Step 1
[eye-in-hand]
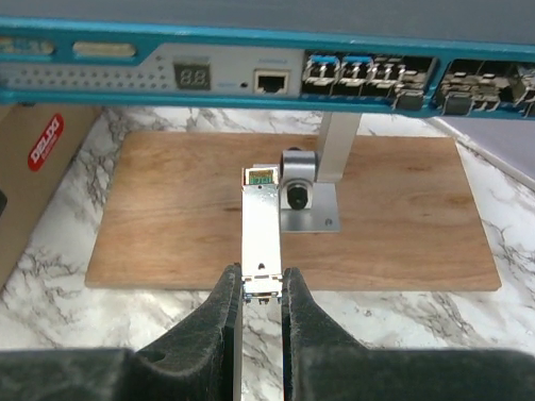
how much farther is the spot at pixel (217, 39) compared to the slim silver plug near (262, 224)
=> Approximately 2.8 centimetres
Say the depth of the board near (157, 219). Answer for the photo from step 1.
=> Approximately 47.9 centimetres
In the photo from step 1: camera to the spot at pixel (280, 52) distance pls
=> Approximately 18.3 centimetres
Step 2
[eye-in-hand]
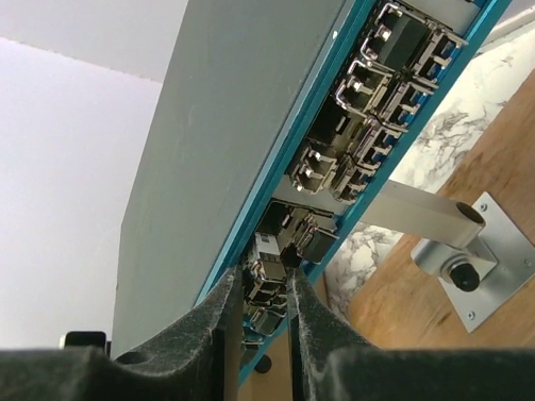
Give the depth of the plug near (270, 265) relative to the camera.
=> Approximately 14.2 centimetres
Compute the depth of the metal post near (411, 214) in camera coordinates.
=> Approximately 31.6 centimetres
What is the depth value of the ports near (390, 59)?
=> Approximately 10.2 centimetres
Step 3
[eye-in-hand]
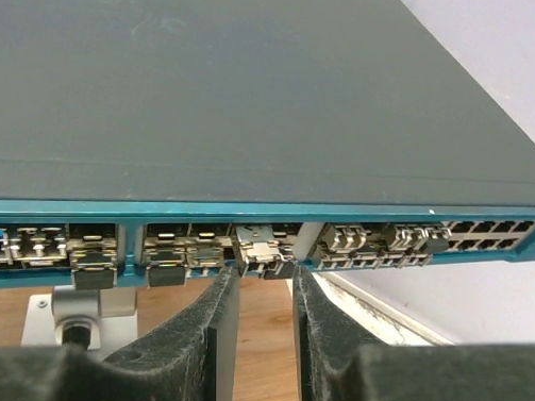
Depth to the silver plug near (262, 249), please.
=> Approximately 14.2 centimetres
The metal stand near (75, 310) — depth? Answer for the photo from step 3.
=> Approximately 34.7 centimetres
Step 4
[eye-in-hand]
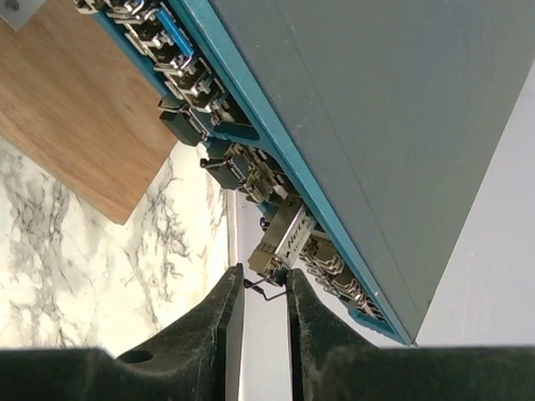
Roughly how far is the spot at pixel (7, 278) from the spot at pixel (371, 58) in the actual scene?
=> Approximately 34.1 centimetres
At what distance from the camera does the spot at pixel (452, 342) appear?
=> Approximately 45.0 centimetres
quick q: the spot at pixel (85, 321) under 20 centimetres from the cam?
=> No
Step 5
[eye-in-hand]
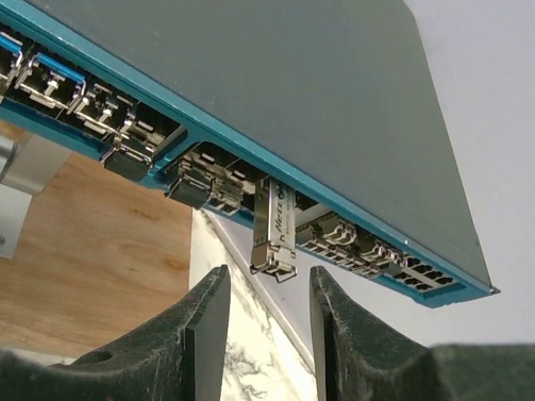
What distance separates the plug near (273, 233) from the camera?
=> Approximately 14.5 centimetres
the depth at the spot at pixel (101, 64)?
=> Approximately 10.6 centimetres
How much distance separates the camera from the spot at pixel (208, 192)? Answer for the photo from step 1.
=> Approximately 50.2 centimetres
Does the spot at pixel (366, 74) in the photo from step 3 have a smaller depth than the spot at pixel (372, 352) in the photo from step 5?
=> No
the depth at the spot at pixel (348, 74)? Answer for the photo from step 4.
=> Approximately 12.8 centimetres
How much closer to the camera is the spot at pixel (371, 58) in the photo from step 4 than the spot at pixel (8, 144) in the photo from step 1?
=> 27.5 centimetres
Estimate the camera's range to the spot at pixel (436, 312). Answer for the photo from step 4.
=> Approximately 45.5 centimetres
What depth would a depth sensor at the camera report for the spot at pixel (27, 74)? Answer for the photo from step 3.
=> Approximately 15.8 centimetres
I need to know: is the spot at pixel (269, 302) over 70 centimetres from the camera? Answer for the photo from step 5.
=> No
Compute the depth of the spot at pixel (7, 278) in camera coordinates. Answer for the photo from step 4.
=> Approximately 34.5 centimetres
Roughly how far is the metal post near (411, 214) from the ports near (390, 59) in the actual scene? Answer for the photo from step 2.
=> Approximately 23.4 centimetres
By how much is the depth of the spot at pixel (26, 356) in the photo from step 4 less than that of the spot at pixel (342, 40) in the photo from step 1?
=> 13.9 centimetres
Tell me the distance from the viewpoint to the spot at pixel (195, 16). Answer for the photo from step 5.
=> Approximately 14.3 centimetres
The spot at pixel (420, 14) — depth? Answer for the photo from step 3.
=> Approximately 38.5 centimetres
